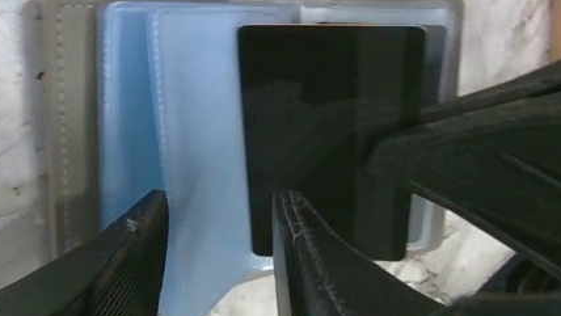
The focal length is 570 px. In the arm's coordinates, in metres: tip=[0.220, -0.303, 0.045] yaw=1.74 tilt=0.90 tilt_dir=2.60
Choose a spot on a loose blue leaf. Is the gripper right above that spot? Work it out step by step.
Loose blue leaf: pixel (205, 205)
Going straight down, the gripper lands at: (184, 186)
Offset right in the image ≈ 0.009 m
Offset up in the image ≈ -0.008 m
Image right, in the arm's axes = (cos(yaw), sin(yaw)) = (cos(1.74), sin(1.74)) = (-0.168, 0.986)
Image up, in the arm's axes = (-sin(yaw), cos(yaw)) = (-0.986, -0.168)
Move = offset right * image right + offset up * image up = 0.009 * (-0.168, 0.986) + (-0.008) * (-0.986, -0.168) = (0.006, 0.010) m
Goal = tip + move = (0.220, -0.303) + (0.006, 0.010) = (0.226, -0.293) m
Length of the move = sqrt(0.006^2 + 0.010^2) = 0.012 m
Lined up (within 0.02 m)? 0.012 < 0.02, so yes
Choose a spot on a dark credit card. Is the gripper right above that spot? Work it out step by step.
Dark credit card: pixel (329, 112)
Going straight down, the gripper lands at: (184, 186)
Offset right in the image ≈ 0.043 m
Offset up in the image ≈ 0.018 m
Image right, in the arm's axes = (cos(yaw), sin(yaw)) = (cos(1.74), sin(1.74)) = (-0.168, 0.986)
Image up, in the arm's axes = (-sin(yaw), cos(yaw)) = (-0.986, -0.168)
Move = offset right * image right + offset up * image up = 0.043 * (-0.168, 0.986) + 0.018 * (-0.986, -0.168) = (-0.025, 0.039) m
Goal = tip + move = (0.220, -0.303) + (-0.025, 0.039) = (0.195, -0.264) m
Length of the move = sqrt((-0.025)^2 + 0.039^2) = 0.046 m
Lined up (within 0.02 m)? 0.046 >= 0.02, so no
